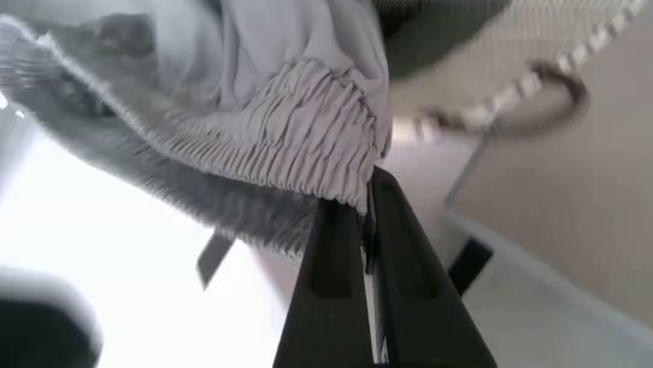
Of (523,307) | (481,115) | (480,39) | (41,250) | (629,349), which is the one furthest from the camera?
(523,307)

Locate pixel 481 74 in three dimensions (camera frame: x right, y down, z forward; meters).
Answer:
(0.159, -0.113, 0.400)

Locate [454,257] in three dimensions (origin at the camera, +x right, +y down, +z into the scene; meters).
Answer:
(0.394, 0.226, 1.197)

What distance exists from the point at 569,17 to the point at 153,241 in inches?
29.36

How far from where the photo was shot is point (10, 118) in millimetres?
562

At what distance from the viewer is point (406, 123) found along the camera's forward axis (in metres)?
0.32

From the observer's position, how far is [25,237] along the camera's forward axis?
0.64m

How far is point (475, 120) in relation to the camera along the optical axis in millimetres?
323

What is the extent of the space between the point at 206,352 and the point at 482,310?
2.443 feet

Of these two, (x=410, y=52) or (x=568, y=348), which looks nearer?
(x=410, y=52)

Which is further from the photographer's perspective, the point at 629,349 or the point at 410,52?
the point at 629,349

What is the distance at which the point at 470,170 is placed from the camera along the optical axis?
1.06m

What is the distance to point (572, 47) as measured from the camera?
0.38 metres

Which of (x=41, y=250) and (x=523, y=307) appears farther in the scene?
(x=523, y=307)

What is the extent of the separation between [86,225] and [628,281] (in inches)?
41.79

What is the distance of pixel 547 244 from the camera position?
0.91 m

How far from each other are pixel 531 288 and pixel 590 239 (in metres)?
0.21

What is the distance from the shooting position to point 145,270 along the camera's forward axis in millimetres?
770

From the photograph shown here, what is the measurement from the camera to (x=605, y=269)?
2.706ft

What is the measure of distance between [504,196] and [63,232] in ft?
3.17

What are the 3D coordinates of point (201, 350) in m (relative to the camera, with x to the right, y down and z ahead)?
(-0.285, 0.379, 0.877)

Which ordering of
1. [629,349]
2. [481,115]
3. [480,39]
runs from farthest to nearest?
[629,349]
[480,39]
[481,115]

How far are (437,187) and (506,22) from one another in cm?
61.9
